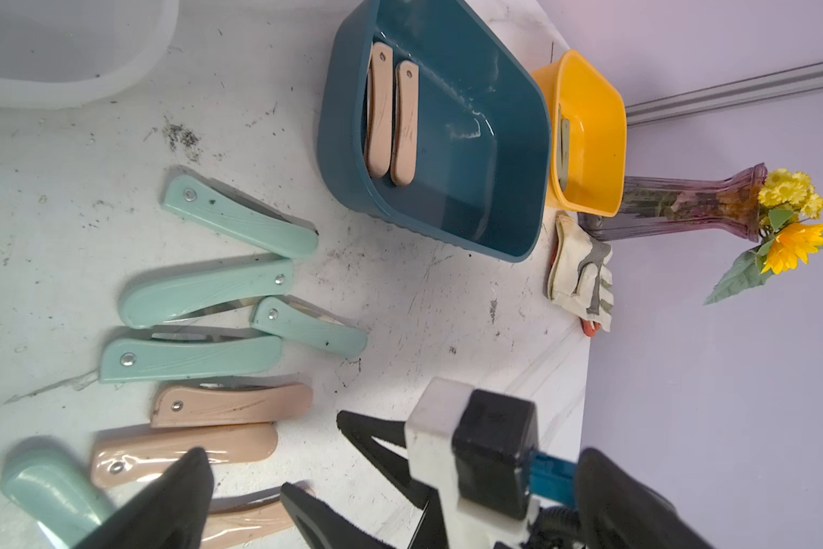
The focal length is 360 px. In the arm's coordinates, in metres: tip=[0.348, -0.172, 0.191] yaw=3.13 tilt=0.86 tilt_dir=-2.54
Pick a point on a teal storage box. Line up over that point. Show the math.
Teal storage box: at (472, 200)
Spot straight below the gripper: (206, 353)
Error right in the picture ≈ 0.266 m
Error up in the picture ≈ 0.111 m
Picture right, in the arm's axes = (cos(yaw), sin(yaw)) = (cos(3.13), sin(3.13)) = (-1.000, 0.012)
Picture up, in the arm's axes = (-sin(yaw), cos(yaw)) = (-0.012, -1.000)
Move = error right × picture right + error up × picture up = 0.266 × (-1.000, 0.012) + 0.111 × (-0.012, -1.000) = (-0.267, -0.108) m
Goal = tip + move = (0.348, -0.172) + (-0.267, -0.108) = (0.081, -0.280) m
Distance to move = √((-0.267)² + (-0.108)²) = 0.288 m
Lined up to begin with (within 0.02 m)? 0.288 ≥ 0.02, so no
